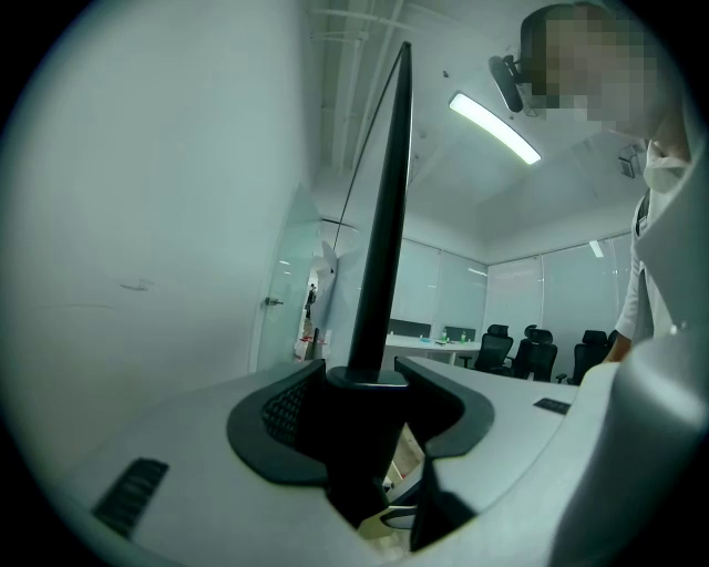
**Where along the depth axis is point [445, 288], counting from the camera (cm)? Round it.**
~250 cm

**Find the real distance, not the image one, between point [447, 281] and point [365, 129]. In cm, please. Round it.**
~253 cm

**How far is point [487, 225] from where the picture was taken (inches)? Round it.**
~108 in

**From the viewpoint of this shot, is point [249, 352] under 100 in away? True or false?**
true

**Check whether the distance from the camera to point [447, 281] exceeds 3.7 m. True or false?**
false

